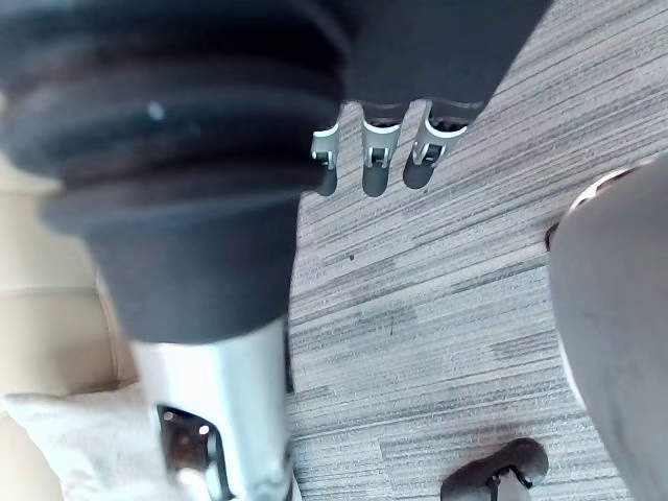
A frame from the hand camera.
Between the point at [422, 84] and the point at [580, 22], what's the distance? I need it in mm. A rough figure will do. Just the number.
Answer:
647
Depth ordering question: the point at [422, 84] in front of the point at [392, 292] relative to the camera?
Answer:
yep
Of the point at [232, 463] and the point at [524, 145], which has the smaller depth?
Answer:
point at [232, 463]
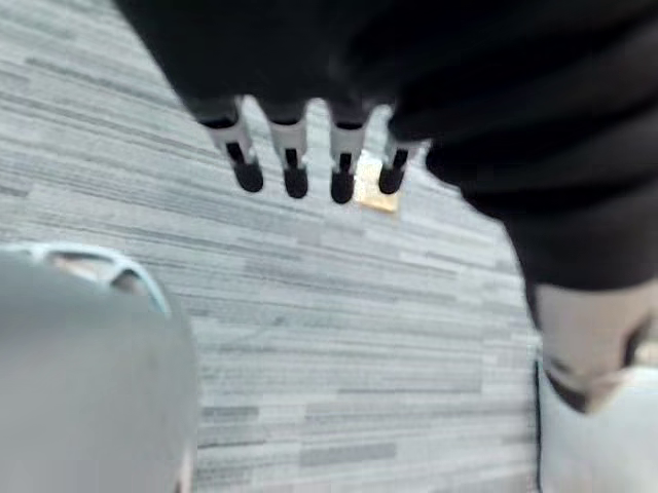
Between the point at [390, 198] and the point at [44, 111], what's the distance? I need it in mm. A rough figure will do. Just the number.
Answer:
637
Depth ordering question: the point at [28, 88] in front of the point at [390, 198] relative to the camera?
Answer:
yep
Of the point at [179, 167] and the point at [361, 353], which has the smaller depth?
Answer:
point at [179, 167]
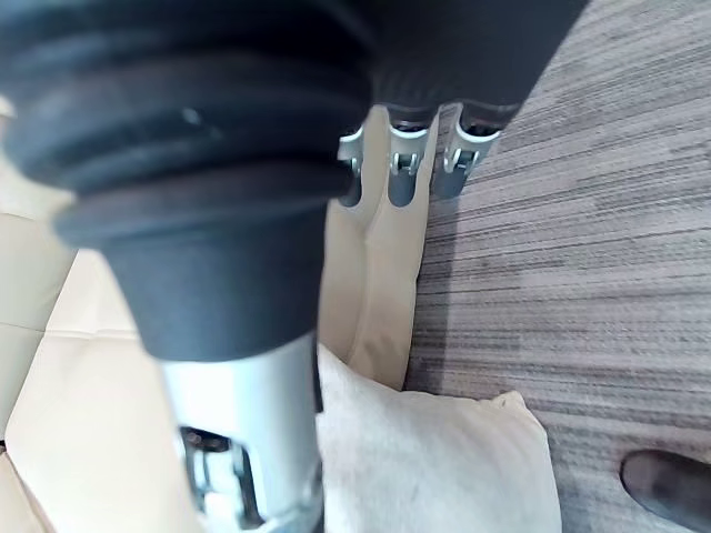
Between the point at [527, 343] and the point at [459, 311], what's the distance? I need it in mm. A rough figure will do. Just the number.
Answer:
114
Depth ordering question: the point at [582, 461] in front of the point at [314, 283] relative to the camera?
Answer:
nope
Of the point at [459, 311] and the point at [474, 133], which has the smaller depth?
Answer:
point at [474, 133]
